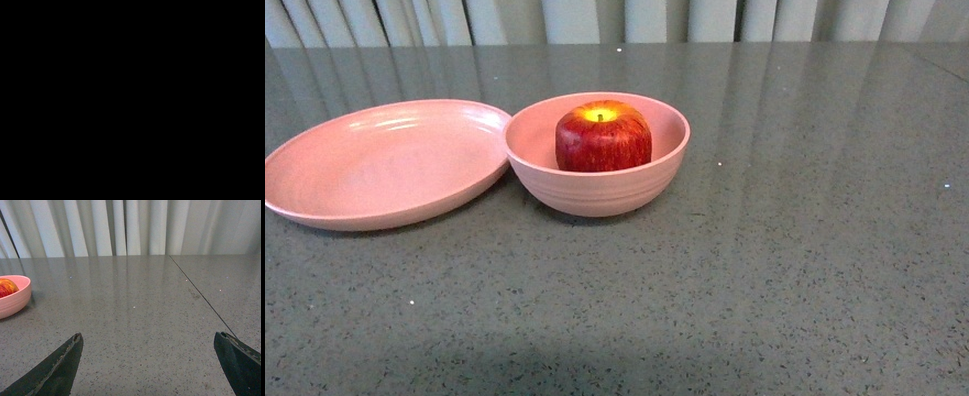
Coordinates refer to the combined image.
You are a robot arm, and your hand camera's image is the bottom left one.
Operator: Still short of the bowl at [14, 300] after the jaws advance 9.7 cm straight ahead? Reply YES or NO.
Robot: YES
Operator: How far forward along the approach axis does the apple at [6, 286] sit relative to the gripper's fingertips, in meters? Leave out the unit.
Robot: 0.216
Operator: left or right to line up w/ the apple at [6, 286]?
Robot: left
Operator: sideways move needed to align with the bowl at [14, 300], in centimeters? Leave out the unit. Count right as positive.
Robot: -22.5
